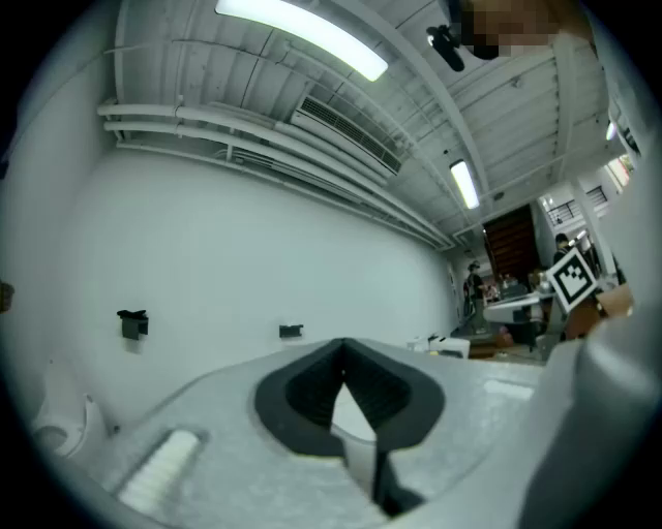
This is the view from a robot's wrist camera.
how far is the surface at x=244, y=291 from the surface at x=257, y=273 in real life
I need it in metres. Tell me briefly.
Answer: Just about 0.20 m.
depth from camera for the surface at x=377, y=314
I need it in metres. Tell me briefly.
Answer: Around 2.01 m.
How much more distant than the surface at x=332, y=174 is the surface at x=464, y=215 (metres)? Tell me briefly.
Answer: by 1.13 m
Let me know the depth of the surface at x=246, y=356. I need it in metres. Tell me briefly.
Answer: Estimated at 1.06 m.
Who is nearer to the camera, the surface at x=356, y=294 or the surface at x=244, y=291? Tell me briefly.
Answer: The surface at x=244, y=291, it seems.
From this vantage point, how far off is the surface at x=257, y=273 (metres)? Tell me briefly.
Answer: About 1.32 m from the camera.
